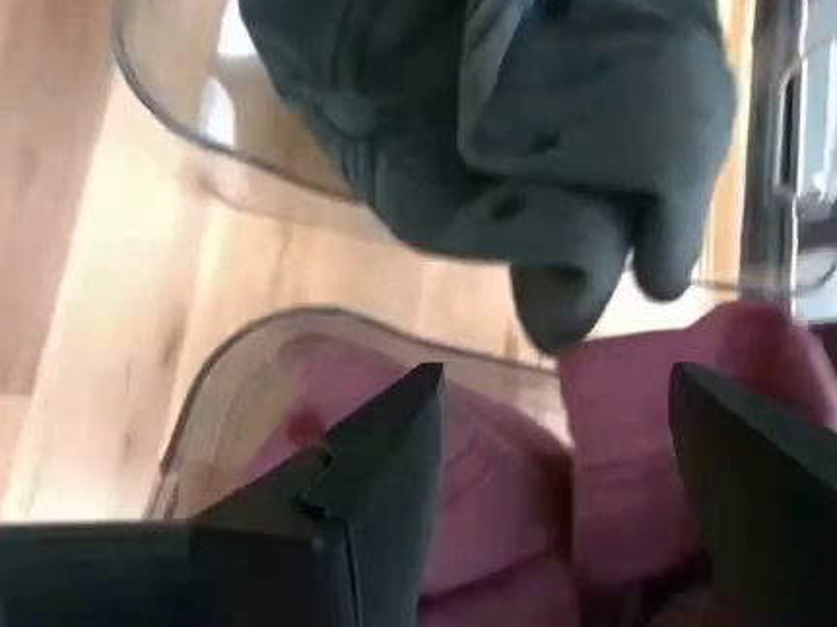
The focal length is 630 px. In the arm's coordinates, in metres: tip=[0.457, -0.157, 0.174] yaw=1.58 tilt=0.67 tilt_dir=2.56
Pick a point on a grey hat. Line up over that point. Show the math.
Grey hat: pixel (498, 103)
Where the gripper would land: (367, 392)
Offset right in the picture ≈ 0.006 m
Offset up in the picture ≈ 0.075 m
Picture right, in the arm's axes = (cos(yaw), sin(yaw)) = (cos(1.58), sin(1.58)) = (-0.009, 1.000)
Picture up, in the arm's axes = (-sin(yaw), cos(yaw)) = (-1.000, -0.009)
Move = offset right × picture right + offset up × picture up = 0.006 × (-0.009, 1.000) + 0.075 × (-1.000, -0.009) = (-0.075, 0.005) m
Target = tip + move = (0.457, -0.157) + (-0.075, 0.005) = (0.382, -0.152) m
Distance to move = √((-0.075)² + 0.005²) = 0.075 m
Lined up already (within 0.02 m)? 0.075 ≥ 0.02, so no
